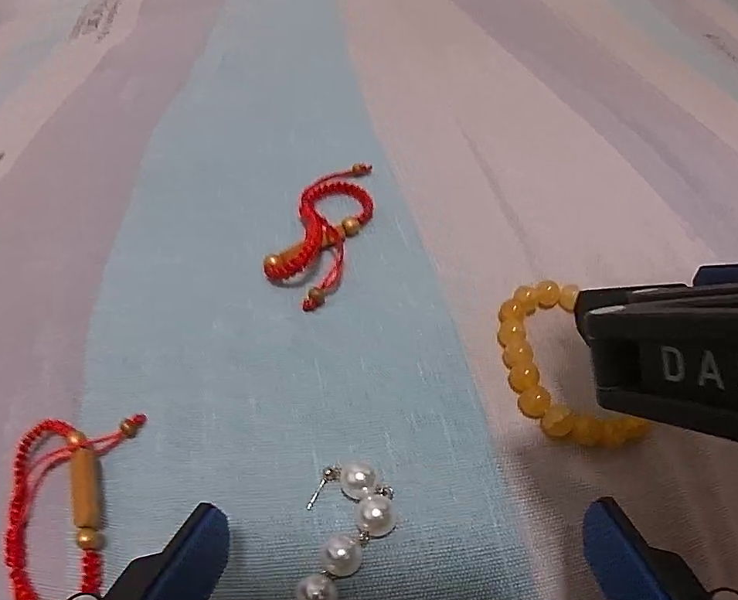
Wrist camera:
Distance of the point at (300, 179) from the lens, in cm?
approximately 23.8 cm
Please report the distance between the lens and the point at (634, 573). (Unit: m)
approximately 0.072 m
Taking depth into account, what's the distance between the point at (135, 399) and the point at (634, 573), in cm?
approximately 16.2 cm
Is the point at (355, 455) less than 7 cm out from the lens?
nope
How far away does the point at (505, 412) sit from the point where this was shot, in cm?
approximately 14.6 cm
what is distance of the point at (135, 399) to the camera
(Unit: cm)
approximately 15.5 cm
